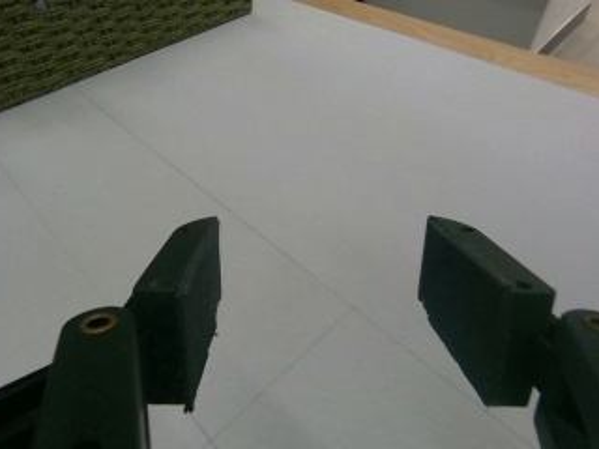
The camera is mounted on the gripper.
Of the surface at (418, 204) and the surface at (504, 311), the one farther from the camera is the surface at (418, 204).
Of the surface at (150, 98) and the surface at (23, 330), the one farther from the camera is the surface at (150, 98).
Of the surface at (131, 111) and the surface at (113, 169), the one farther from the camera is the surface at (131, 111).
